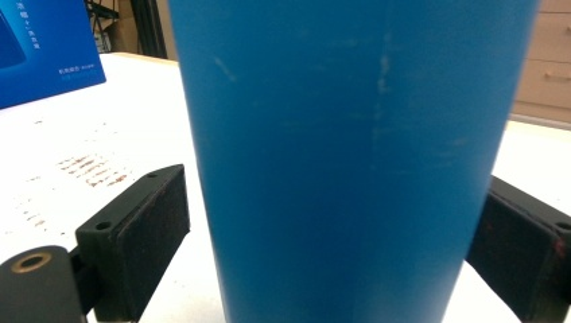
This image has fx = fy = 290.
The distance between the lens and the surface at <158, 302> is 5.5in.
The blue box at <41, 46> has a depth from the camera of 14.5in.
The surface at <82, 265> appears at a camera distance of 2.5in.
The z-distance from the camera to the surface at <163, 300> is 5.5in.
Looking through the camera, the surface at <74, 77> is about 16.1in away.
